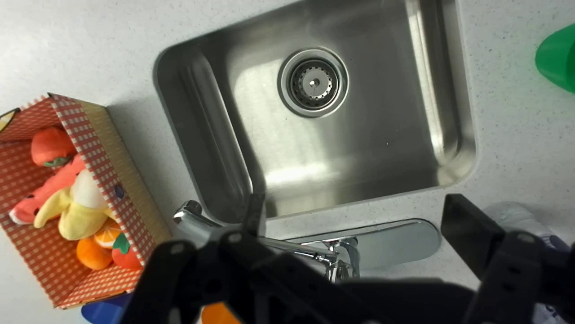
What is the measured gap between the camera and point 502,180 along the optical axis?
0.408m

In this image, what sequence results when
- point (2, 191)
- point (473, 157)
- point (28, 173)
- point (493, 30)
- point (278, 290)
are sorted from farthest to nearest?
point (28, 173) > point (2, 191) > point (473, 157) > point (493, 30) > point (278, 290)

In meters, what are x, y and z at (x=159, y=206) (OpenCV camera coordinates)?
(-0.198, 0.067, 0.505)

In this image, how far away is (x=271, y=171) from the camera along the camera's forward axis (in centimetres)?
62.2

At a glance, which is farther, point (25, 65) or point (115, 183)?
point (25, 65)

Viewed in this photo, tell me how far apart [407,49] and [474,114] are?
173mm

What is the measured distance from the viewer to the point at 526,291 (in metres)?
0.083

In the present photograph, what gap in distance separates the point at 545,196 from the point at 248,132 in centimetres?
44.9

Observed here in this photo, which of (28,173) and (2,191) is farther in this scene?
(28,173)

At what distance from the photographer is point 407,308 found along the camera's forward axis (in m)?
0.086

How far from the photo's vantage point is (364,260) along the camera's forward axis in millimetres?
463

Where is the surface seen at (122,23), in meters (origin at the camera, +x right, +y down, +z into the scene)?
(-0.216, -0.180, 0.427)

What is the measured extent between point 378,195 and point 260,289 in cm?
39.1

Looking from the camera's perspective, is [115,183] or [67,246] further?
[67,246]

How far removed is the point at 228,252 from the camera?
0.109 m

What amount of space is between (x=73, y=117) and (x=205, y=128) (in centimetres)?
20.6

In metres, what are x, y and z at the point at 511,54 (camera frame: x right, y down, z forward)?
(0.245, -0.119, 0.363)

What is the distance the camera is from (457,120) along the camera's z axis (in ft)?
1.631

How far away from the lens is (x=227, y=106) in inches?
23.32

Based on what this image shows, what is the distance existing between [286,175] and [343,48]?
0.244m

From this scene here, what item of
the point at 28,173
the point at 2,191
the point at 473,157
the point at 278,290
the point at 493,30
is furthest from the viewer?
the point at 28,173

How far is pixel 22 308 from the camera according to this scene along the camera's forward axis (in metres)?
0.641

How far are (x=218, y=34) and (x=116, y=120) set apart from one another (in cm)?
19.4
